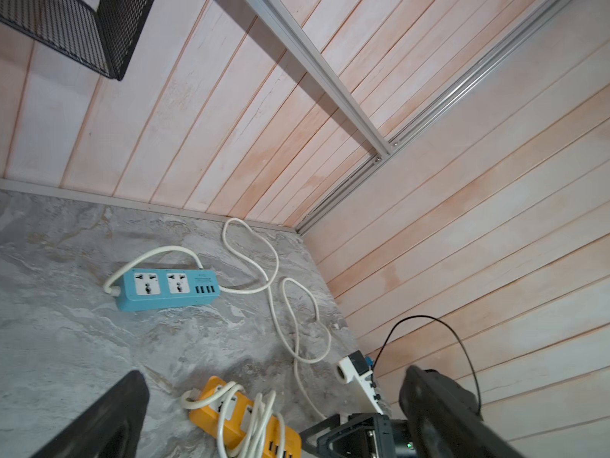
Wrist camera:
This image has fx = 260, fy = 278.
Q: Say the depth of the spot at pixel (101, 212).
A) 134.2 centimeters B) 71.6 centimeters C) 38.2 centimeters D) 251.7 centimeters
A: C)
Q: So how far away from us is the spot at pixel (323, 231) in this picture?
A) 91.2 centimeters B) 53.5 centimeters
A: A)
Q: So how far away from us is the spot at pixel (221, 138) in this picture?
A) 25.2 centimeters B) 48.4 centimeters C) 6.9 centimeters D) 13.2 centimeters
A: B)
